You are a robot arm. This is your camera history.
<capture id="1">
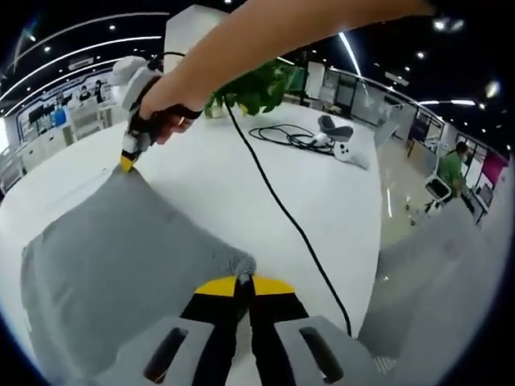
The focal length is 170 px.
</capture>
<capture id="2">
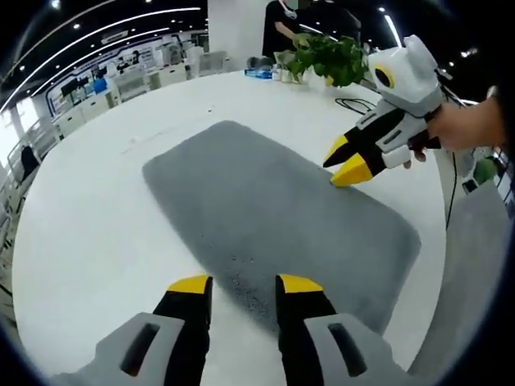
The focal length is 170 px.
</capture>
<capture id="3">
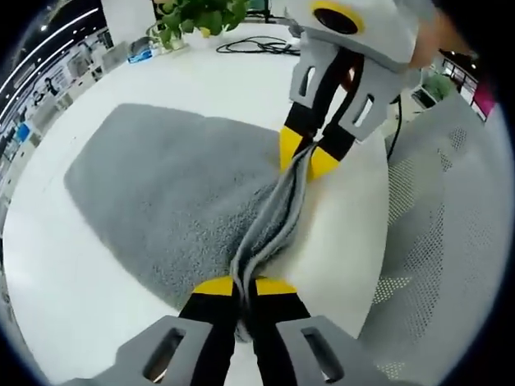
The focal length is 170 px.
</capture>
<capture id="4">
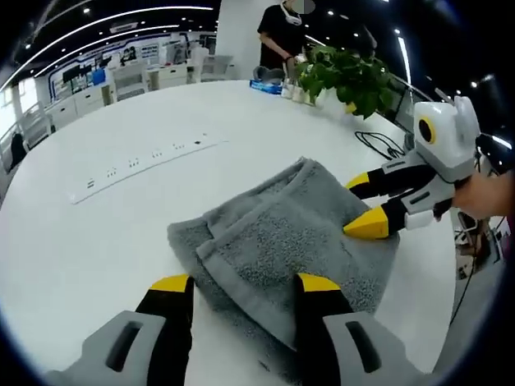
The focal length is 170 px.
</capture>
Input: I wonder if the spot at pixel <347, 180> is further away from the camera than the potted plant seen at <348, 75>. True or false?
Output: false
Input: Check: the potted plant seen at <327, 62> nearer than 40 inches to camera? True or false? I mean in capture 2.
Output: true
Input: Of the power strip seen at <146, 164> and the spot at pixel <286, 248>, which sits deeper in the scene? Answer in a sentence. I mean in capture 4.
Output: The power strip seen at <146, 164>, it's more distant.
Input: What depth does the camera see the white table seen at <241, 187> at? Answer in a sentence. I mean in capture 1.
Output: I'd estimate 12.7 inches.
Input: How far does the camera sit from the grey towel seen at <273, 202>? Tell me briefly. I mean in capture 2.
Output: 8.0 inches.
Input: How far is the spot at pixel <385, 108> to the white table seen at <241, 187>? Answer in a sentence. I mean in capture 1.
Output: I'd say 274.0 inches.
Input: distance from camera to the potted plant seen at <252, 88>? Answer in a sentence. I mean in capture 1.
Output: Its depth is about 21.0 inches.
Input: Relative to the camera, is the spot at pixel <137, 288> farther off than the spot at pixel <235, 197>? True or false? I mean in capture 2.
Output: false
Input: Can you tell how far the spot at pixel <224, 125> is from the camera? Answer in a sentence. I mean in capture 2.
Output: It's 13.3 inches away.
